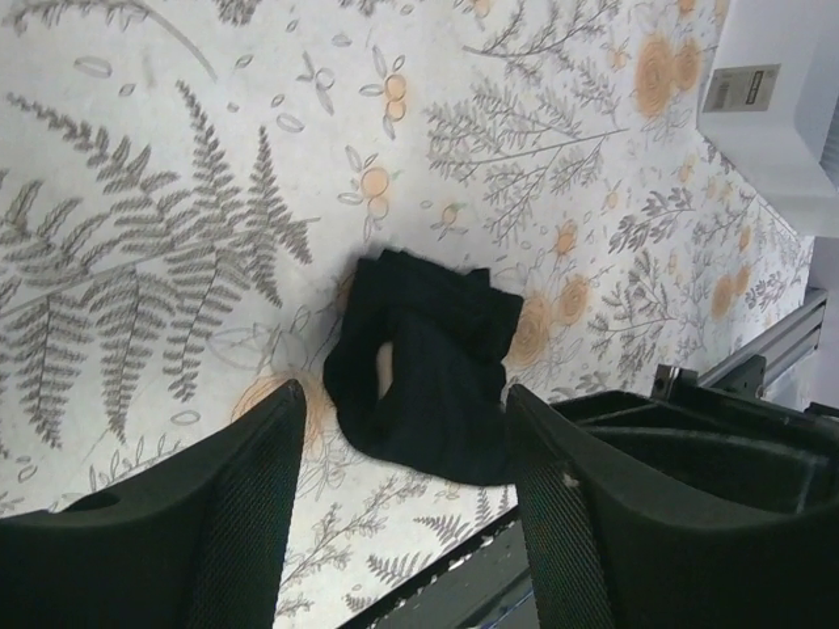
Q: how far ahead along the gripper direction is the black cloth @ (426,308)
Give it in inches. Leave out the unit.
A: 2.4
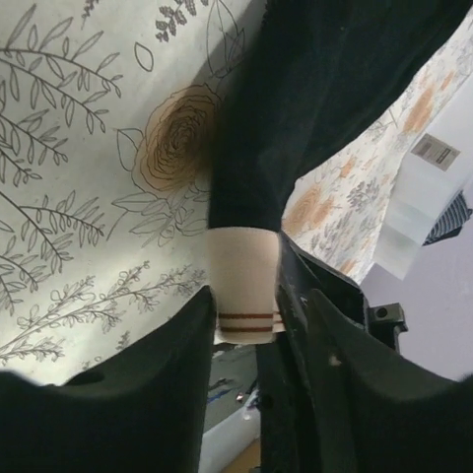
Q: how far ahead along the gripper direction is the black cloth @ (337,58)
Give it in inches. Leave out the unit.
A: 2.7
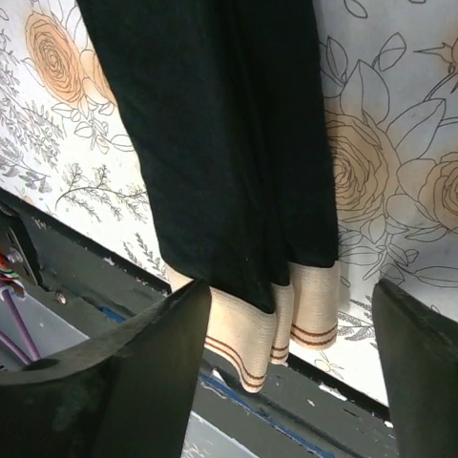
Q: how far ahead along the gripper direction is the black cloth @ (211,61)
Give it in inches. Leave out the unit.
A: 1.1
